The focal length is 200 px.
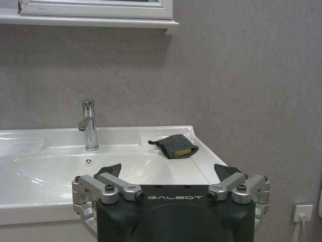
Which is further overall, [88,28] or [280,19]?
[280,19]

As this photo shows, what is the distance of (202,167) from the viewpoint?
562 mm

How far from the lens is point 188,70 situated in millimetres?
801

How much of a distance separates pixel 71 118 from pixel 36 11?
1.236 feet

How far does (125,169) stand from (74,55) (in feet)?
1.536

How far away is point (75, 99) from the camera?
77.3 cm

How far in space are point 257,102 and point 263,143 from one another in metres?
0.191

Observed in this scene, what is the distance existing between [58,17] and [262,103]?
85.0 centimetres

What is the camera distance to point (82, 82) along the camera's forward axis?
0.763 meters

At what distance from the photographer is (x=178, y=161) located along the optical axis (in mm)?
636

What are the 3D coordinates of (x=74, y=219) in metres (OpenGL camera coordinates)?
(-0.155, -0.179, -0.362)

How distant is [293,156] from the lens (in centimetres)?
92.4

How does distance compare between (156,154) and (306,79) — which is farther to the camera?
(306,79)

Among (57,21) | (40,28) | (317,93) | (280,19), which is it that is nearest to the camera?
(57,21)

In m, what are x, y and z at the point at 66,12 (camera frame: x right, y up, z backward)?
(-0.289, 0.344, -0.614)

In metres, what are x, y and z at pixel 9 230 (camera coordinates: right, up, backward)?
(-0.272, -0.199, -0.358)

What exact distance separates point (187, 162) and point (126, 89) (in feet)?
1.233

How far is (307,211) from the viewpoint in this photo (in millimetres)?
948

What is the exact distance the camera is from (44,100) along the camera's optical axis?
76.1 cm

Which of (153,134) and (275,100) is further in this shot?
(275,100)

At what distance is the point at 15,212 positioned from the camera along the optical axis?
34.6cm

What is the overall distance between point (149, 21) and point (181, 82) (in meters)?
0.263

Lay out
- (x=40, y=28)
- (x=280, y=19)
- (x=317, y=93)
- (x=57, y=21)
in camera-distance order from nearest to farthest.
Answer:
1. (x=57, y=21)
2. (x=40, y=28)
3. (x=280, y=19)
4. (x=317, y=93)
